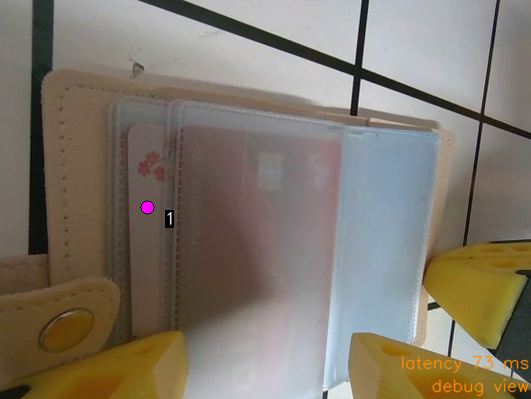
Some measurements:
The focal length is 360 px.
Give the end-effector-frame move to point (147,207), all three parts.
2.9 centimeters left, 3.6 centimeters up, 1.0 centimeters forward.
